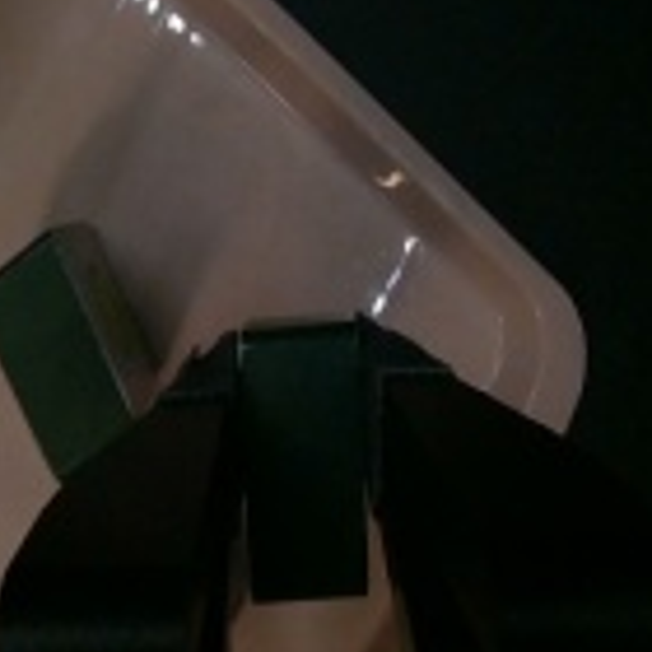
Q: Locate a pink tray with one point. It may not be in the frame, in which case answer "absent".
A: [128, 39]
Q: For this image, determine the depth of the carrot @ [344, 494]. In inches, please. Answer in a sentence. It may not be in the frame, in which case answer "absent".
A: absent
Q: What's farther from the viewpoint: point [72, 81] or point [640, 407]? Answer in a sentence.
A: Point [640, 407] is further.
Q: Point [519, 81] is how far from the camera? In inches, please. Answer in a sentence.
A: The depth is 7.7 in.
